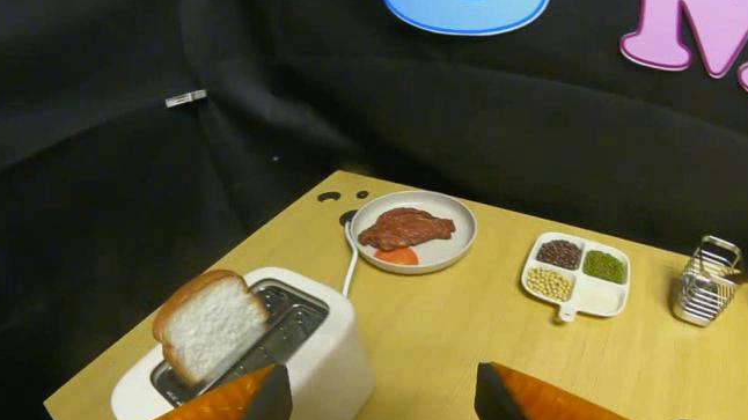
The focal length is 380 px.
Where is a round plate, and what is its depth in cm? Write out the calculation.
Location: (440, 250)
Opposite edges: (345, 232), (477, 232)
Apparent span = 477 - 345 = 132 px
Real span ~ 21.6 cm
Depth = focal length * real span / apparent span = 380 * 21.6 / 132 = 62.2 cm
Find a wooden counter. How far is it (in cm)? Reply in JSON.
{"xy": [446, 338], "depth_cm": 45.3}
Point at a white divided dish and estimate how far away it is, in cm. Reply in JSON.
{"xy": [574, 272], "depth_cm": 49.8}
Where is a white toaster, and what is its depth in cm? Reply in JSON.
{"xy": [331, 367], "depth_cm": 27.0}
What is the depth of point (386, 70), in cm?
64.2
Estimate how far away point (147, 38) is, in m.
0.598
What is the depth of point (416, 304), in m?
0.510
